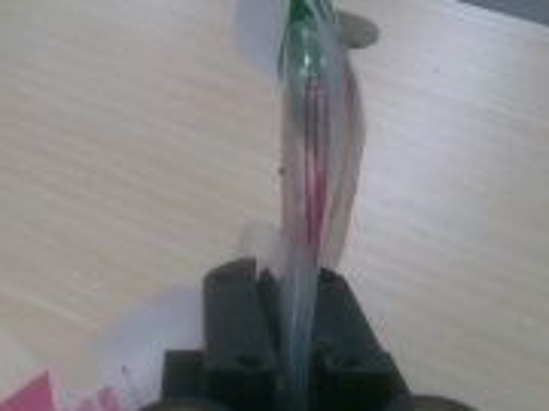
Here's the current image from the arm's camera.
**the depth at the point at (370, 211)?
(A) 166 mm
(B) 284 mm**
(B) 284 mm

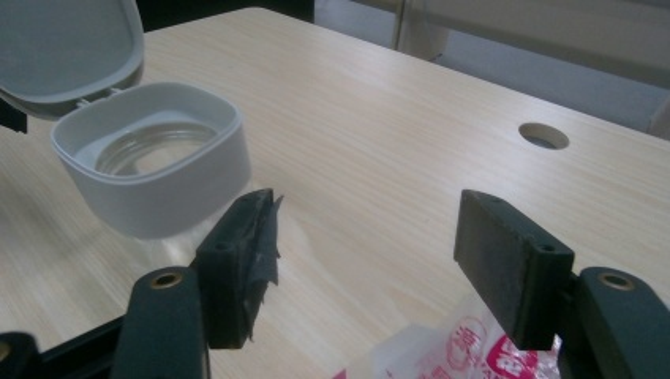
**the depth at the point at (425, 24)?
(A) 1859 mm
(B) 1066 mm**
(A) 1859 mm

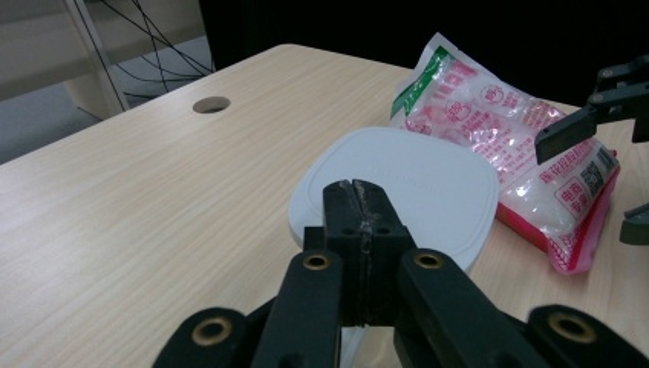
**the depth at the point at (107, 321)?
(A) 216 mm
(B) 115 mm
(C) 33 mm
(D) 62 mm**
(A) 216 mm

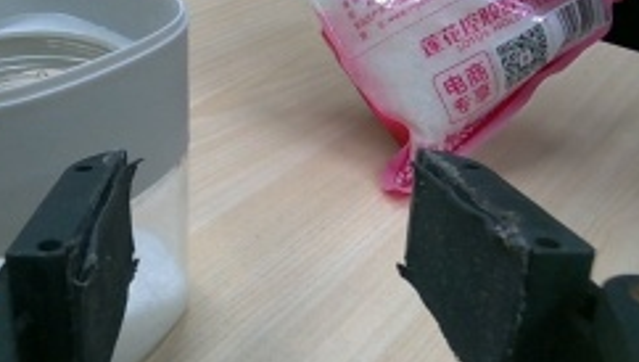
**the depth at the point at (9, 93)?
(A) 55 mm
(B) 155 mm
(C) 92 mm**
(C) 92 mm

